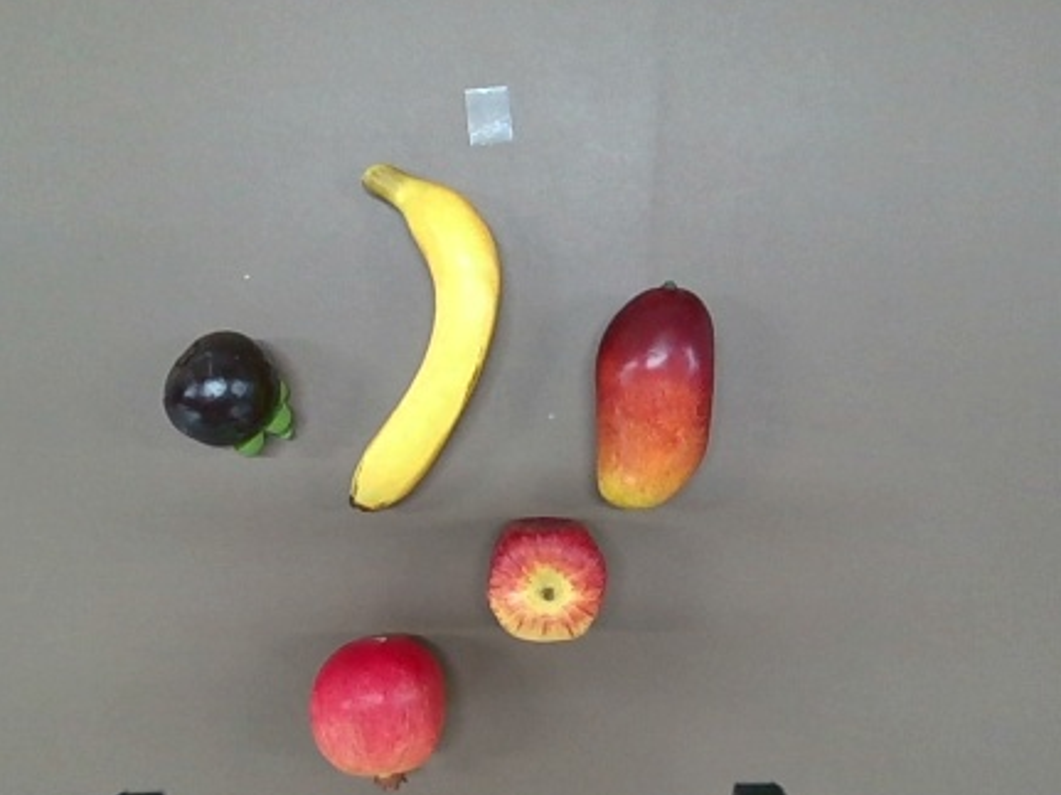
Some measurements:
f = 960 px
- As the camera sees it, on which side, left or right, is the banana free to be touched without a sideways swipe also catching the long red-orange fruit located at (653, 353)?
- Left
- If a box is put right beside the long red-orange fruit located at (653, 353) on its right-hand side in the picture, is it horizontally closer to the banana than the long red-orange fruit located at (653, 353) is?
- No
